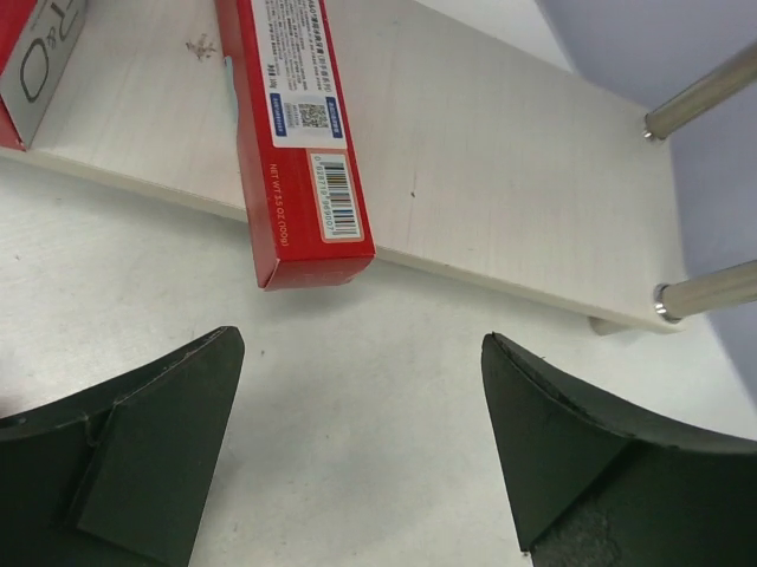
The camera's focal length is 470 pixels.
fingertip-to-red carton at pixel (301, 180) distance:
96 mm
remaining fingertip advance to the metal leg at pixel (735, 76):
245 mm
the metal leg at pixel (735, 76) left or right of hand:
right
